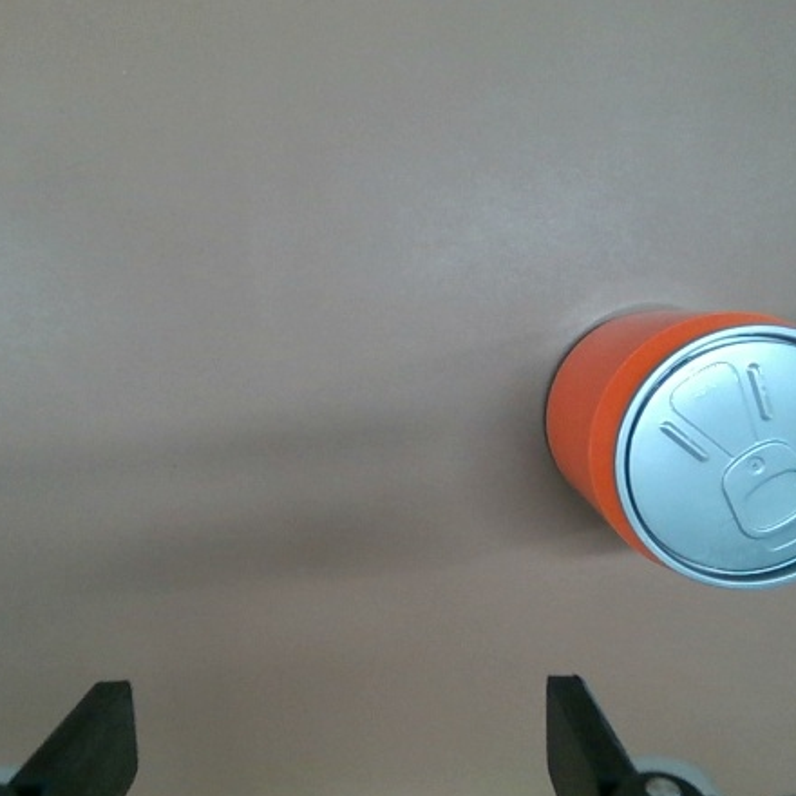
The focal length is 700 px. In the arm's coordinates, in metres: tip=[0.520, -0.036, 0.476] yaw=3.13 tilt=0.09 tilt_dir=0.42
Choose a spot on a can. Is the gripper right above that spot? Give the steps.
Can: at (722, 438)
Where the gripper would land: (415, 417)
Error right in the image ≈ 0.199 m
Error up in the image ≈ 0.011 m (measured parallel to the ground, though from here the point appears below the landing spot)
Image right, in the arm's axes = (cos(yaw), sin(yaw)) = (cos(3.13), sin(3.13)) = (-1.000, 0.012)
Image up, in the arm's axes = (-sin(yaw), cos(yaw)) = (-0.012, -1.000)
Move = error right × image right + error up × image up = 0.199 × (-1.000, 0.012) + 0.011 × (-0.012, -1.000) = (-0.199, -0.009) m
Target = tip + move = (0.520, -0.036) + (-0.199, -0.009) = (0.321, -0.045) m
Length of the move = √((-0.199)² + (-0.009)²) = 0.199 m
Lined up (within 0.02 m)? 0.199 ≥ 0.02, so no
